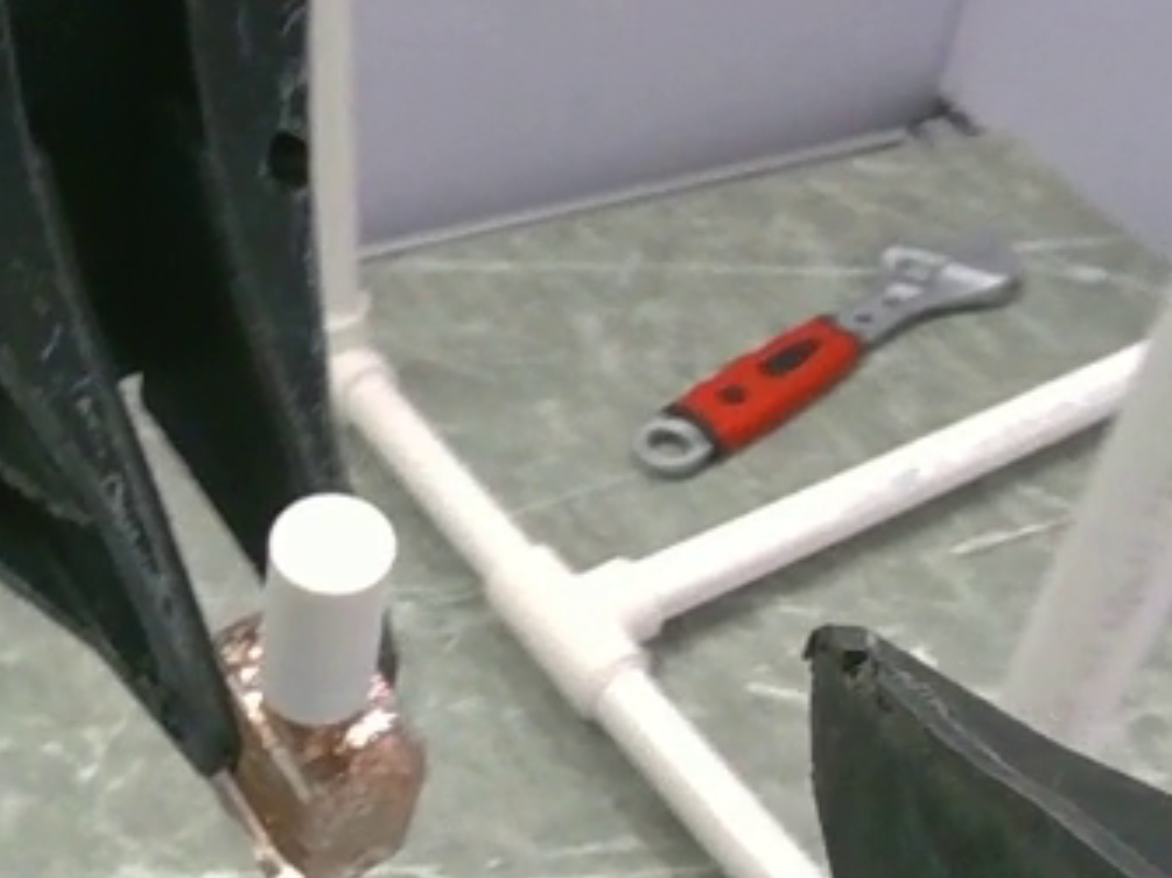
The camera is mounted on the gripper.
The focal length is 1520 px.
the white cap at (327,575), width
Give it in centimetres.

approx. 1.5 cm

What's the depth of the white cap at (327,575) in this frame? Give it in centimetres.

approx. 18.4 cm

Please tell me the depth of the red-handled wrench as seen from the camera. Give it in centimetres.

approx. 75.4 cm

